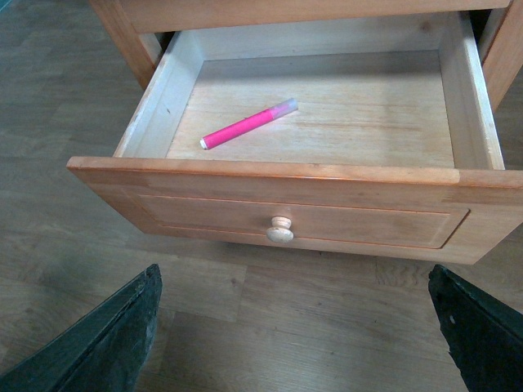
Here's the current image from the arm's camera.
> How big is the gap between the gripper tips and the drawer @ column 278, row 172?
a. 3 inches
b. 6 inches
b
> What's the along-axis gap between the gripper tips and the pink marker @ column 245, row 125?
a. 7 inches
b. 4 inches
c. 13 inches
c
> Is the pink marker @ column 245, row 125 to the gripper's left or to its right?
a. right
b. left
b
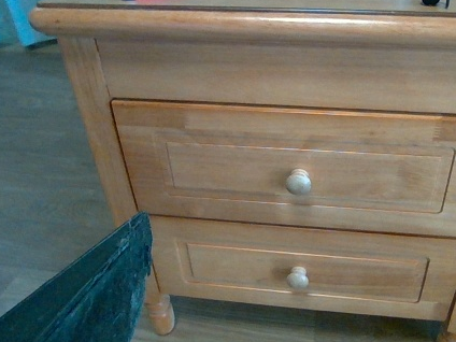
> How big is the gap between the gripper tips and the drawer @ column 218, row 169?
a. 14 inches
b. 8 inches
a
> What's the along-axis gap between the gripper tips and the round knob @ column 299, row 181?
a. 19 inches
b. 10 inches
b
